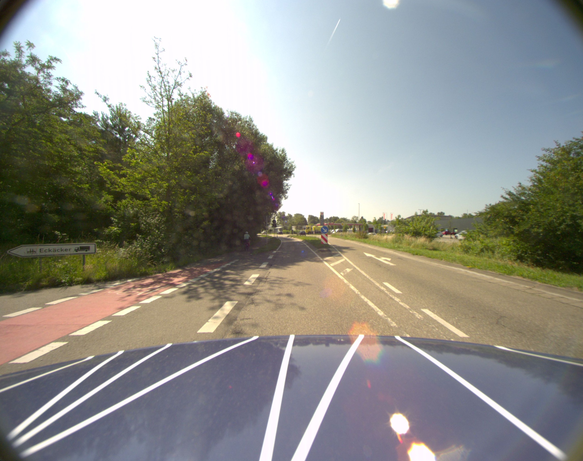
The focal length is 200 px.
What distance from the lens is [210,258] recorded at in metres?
13.9

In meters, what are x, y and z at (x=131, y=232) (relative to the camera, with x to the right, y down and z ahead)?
(-9.19, -0.03, 11.64)

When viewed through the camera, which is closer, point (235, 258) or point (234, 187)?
point (235, 258)

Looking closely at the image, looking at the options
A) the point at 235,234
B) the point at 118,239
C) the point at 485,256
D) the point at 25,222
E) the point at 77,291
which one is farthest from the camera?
the point at 235,234

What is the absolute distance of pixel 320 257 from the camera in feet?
43.4

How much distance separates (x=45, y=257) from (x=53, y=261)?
5.83 feet

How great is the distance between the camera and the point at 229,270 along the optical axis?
950cm

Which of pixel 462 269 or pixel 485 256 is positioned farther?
pixel 485 256

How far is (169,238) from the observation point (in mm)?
11405

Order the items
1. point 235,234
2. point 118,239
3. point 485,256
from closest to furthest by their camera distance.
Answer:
1. point 485,256
2. point 118,239
3. point 235,234

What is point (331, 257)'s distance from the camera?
12.8 m

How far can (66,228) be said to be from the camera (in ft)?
42.5

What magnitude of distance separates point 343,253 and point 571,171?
409 inches

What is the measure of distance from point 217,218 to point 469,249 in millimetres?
19820

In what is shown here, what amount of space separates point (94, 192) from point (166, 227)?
7.74 metres

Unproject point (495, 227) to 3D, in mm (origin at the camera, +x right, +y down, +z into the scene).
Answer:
(8273, -200, 8363)

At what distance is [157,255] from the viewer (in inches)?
402

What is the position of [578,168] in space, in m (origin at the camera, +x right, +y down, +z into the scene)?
(9.12, -2.05, 6.52)

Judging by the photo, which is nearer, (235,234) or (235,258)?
(235,258)

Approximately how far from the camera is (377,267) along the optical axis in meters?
9.39

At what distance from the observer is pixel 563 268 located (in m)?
7.97

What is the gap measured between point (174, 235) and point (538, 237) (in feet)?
51.9

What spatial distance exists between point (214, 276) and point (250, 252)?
9.88 meters
